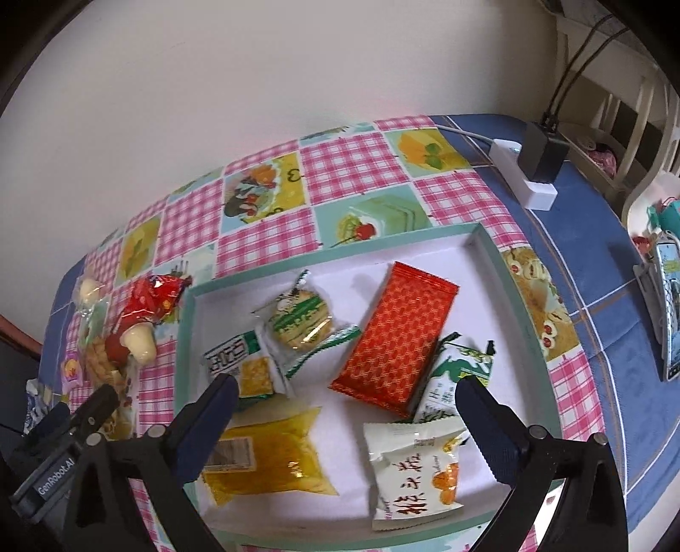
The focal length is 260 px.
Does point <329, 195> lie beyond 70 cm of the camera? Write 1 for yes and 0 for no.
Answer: 0
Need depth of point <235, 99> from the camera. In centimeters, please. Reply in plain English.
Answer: Point <235, 99> sits 28 cm from the camera.
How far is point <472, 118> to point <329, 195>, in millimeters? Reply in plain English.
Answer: The distance from point <472, 118> to point <329, 195> is 328 mm.
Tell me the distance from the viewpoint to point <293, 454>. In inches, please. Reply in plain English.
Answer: The camera is separated from point <293, 454> by 6 in.
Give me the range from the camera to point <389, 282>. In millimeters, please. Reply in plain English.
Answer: Point <389, 282> lies at roughly 217 mm from the camera.
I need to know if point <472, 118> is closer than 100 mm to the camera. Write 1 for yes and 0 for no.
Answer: 0
